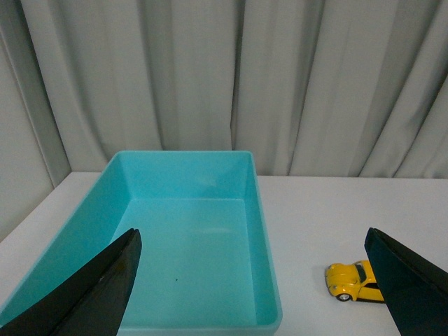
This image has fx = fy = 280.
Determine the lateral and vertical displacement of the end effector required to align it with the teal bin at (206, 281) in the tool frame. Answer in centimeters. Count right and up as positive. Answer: [-3.2, -24.4]
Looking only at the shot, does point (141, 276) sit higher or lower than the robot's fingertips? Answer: lower
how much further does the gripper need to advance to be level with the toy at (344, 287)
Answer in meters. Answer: 0.149
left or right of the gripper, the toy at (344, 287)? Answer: right
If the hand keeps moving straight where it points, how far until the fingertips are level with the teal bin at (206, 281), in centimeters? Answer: 17.2
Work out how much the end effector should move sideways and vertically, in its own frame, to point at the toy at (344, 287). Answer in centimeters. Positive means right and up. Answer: [14.2, -22.7]
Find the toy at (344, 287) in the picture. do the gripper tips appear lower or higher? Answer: higher
